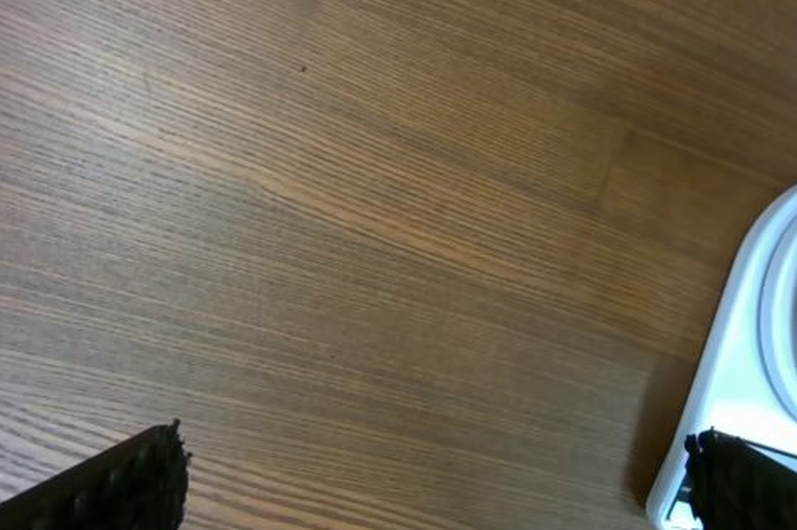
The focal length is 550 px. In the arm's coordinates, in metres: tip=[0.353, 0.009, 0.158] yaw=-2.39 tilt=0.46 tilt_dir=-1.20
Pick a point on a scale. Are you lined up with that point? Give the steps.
Scale: at (754, 400)
Spot straight below the gripper: (384, 327)
Error right in the image ≈ 0.187 m
Error up in the image ≈ -0.038 m
Image right, in the arm's axes = (cos(yaw), sin(yaw)) = (cos(-2.39), sin(-2.39)) = (-0.731, -0.683)
Image up, in the arm's axes = (-sin(yaw), cos(yaw)) = (0.683, -0.731)
Move = error right * image right + error up * image up = 0.187 * (-0.731, -0.683) + (-0.038) * (0.683, -0.731) = (-0.163, -0.100) m
Target = tip + move = (0.353, 0.009) + (-0.163, -0.100) = (0.190, -0.091) m
Distance to move = sqrt((-0.163)^2 + (-0.100)^2) = 0.191 m
Lined up (within 0.02 m)? 0.191 >= 0.02, so no
